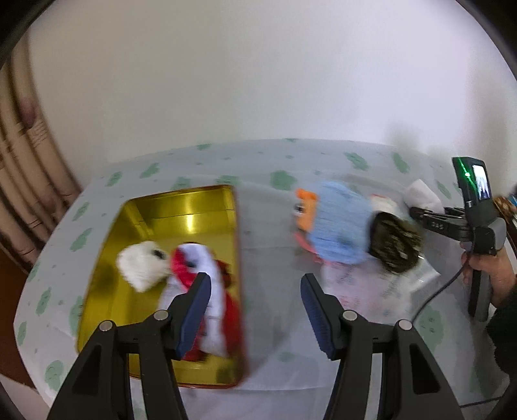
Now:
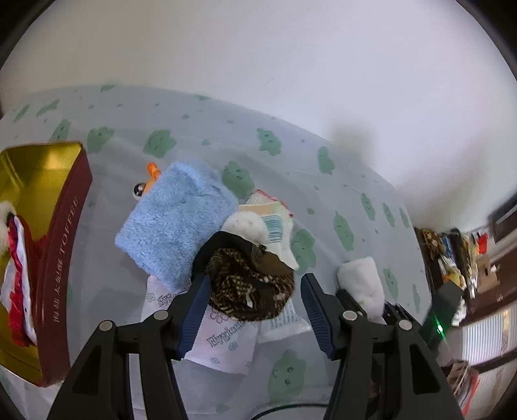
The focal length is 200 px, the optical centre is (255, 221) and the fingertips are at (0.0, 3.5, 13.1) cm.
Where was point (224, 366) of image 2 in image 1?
[394, 315]
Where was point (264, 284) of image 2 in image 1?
[409, 239]
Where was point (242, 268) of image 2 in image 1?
[397, 231]
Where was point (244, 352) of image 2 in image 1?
[405, 298]
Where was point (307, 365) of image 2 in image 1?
[441, 315]
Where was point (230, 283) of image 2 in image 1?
[392, 244]
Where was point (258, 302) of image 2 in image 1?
[407, 253]
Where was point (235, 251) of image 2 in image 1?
[391, 221]
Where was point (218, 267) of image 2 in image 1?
[384, 235]
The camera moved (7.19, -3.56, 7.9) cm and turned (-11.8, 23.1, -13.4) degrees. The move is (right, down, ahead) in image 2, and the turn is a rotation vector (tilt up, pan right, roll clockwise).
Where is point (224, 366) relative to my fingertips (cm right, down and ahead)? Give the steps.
In image 1: (394, 315)
Lens distortion: large, but it mostly cancels out here
With the camera's turn undone = (394, 315) rotated by (11.8, -23.1, 13.4) degrees = (276, 274)
Shift in y = 274 - 366 = -92 px
Pixels from centre = 274 - 221 = 53 px
Depth = (focal length * move down - pixels from centre * move ahead) / shift = (200 * (-3.56) - 53 * 7.9) / (-92) = (-712 - 418.7) / (-92) = -1130.7 / (-92) = 12.3 cm
Right of the camera ≈ -2.4 cm
Down from the camera ≈ 11.2 cm
From the fingertips = (right, down, depth) - fingertips = (-2.4, 11.2, 12.3) - (0.0, 3.5, 13.1) = (-2.4, 7.7, -0.8) cm
Between the fingers? no
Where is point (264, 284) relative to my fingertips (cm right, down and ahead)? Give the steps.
In image 1: (409, 239)
Lens distortion: too large to triangulate
Depth ≈ 13.1 cm
Right of the camera ≈ 0.6 cm
Down from the camera ≈ 4.3 cm
From the fingertips = (right, down, depth) - fingertips = (0.6, 4.3, 13.1) - (0.0, 3.5, 13.1) = (0.6, 0.8, 0.0) cm
Between the fingers? yes
